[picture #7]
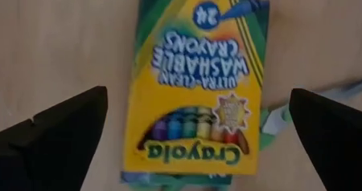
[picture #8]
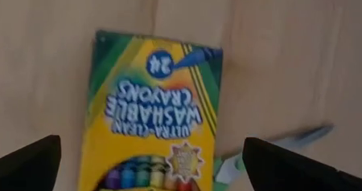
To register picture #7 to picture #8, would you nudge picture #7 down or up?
down
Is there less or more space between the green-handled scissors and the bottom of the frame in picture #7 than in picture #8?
more
